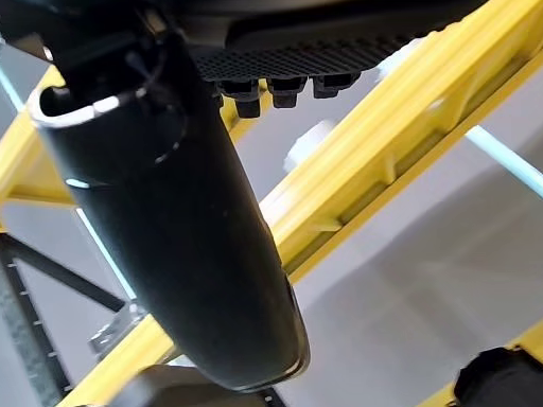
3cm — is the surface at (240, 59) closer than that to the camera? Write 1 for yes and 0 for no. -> 0
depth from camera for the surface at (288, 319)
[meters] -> 0.080m
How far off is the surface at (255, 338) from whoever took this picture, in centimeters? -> 7.5cm
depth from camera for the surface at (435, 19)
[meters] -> 0.051m
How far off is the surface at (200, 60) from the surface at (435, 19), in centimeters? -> 4.0cm
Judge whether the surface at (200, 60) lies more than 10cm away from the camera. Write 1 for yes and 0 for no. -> 0
